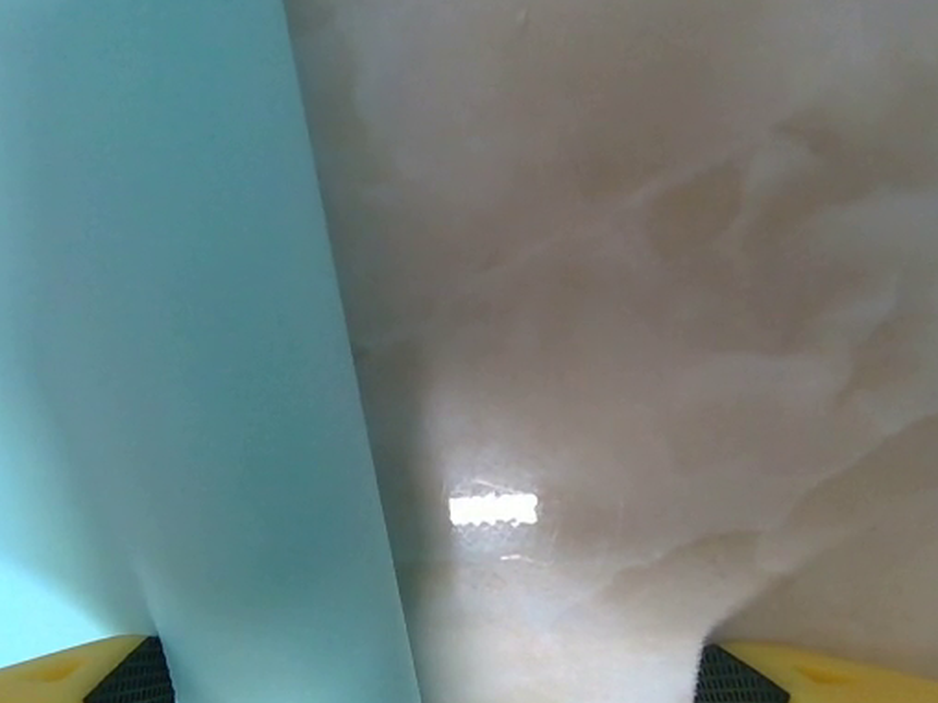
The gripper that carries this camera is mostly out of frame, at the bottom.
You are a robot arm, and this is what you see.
relative position of the turquoise-blue paper near <106, 432> wrt fingertips in gripper coords
Report lengths in meters. Use signs: + is right and down and forward. Answer: -0.040, -0.031, +0.007
